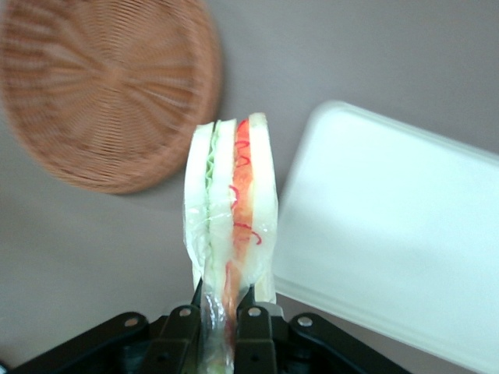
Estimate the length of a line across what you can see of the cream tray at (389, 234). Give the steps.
Physical size ~ 27.2 cm
Opposite edges: (374, 331), (441, 136)
Size in the image = sqrt((441 - 374)**2 + (331 - 136)**2) = 206 px
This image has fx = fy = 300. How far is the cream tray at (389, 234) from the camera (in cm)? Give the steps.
Depth = focal length * physical size / size in the image = 300 * 27.2 / 206 = 39.6 cm
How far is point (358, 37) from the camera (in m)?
0.364
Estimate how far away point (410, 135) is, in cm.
37.2
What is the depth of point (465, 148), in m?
0.367
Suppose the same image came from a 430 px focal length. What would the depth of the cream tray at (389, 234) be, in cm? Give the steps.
Depth = focal length * physical size / size in the image = 430 * 27.2 / 206 = 56.8 cm
